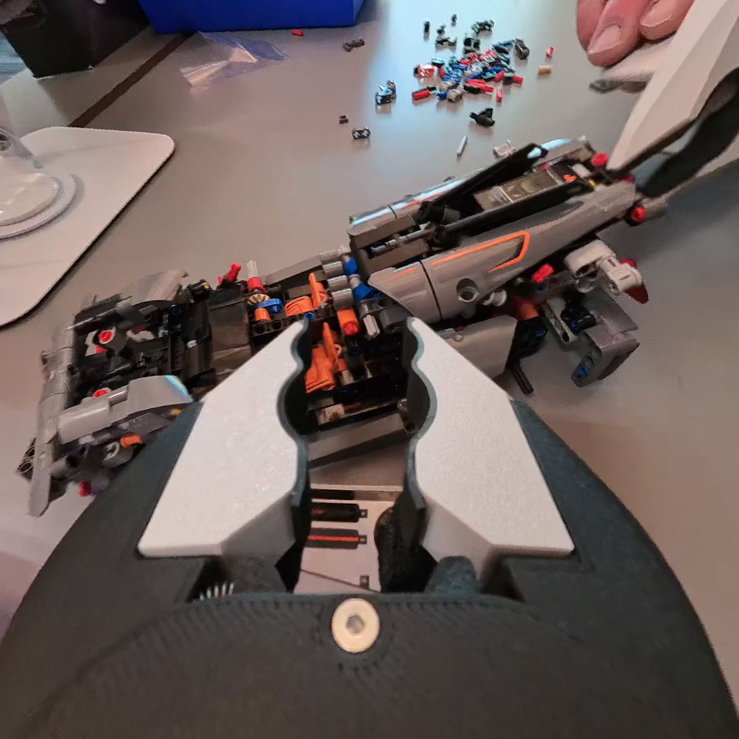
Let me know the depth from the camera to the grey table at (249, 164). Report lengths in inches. Looking through the camera, the grey table at (249, 164) is about 12.2 inches away.
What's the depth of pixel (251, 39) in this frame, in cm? Measured from the camera, pixel (251, 39) is 44.1 centimeters away.
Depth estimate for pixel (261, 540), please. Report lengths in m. From the lens, pixel (261, 540) is about 0.067 meters away.
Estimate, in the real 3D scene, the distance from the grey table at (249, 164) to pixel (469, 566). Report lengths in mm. The real-world distance between the grey table at (249, 164) and pixel (469, 566) is approximately 341 millimeters.
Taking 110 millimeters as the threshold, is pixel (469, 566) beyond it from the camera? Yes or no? no
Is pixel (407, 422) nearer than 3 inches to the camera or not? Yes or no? no
